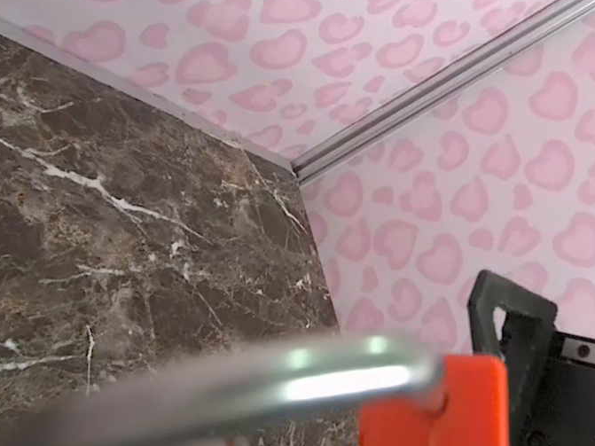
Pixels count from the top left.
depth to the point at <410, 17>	29.8in
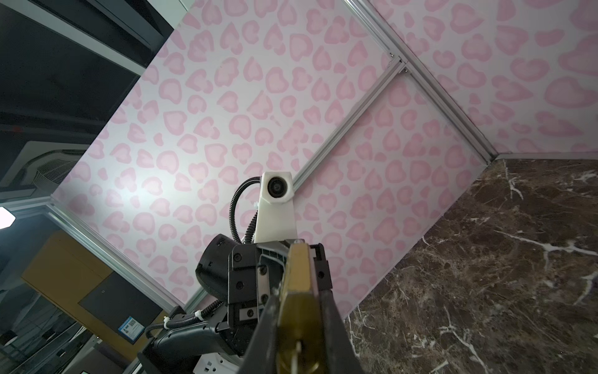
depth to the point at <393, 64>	23.8in
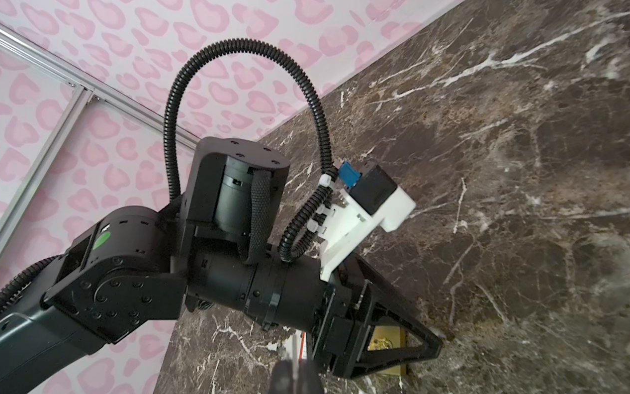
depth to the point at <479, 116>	14.2in
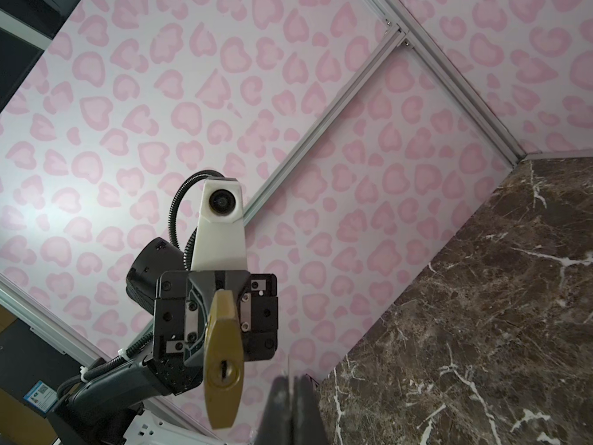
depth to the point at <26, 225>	26.5in
